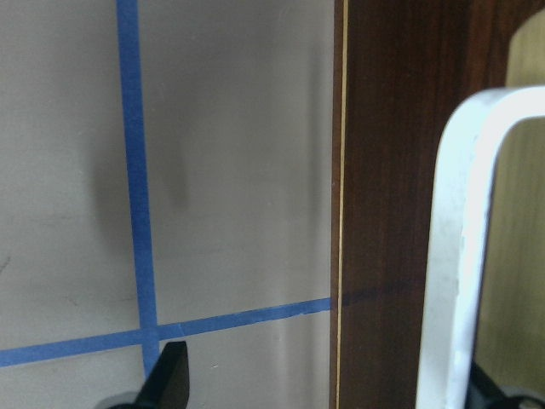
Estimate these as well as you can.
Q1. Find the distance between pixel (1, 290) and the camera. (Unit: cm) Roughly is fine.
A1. I'd estimate 20 cm.

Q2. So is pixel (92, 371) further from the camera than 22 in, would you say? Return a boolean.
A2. false

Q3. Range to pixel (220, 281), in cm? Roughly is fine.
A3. Roughly 25 cm from the viewpoint.

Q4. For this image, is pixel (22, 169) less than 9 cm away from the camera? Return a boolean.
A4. false

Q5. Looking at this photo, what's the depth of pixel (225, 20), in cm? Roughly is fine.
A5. Looks like 22 cm.

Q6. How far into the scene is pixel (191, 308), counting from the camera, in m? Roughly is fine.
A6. Around 0.24 m.

